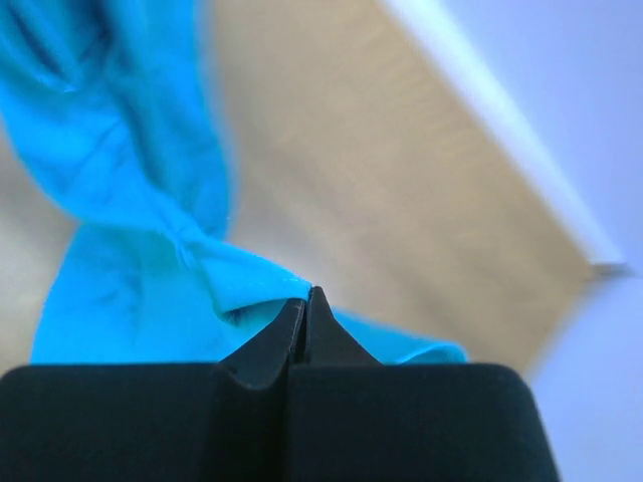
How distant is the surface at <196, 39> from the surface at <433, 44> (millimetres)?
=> The surface at <196, 39> lies at a distance from the surface at <433, 44> of about 287 millimetres.
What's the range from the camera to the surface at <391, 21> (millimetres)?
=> The depth of the surface at <391, 21> is 475 millimetres.
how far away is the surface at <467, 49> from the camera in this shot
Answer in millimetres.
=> In this image, the depth of the surface at <467, 49> is roughly 501 millimetres.
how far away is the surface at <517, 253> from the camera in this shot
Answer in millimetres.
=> The camera sees the surface at <517, 253> at a depth of 523 millimetres.
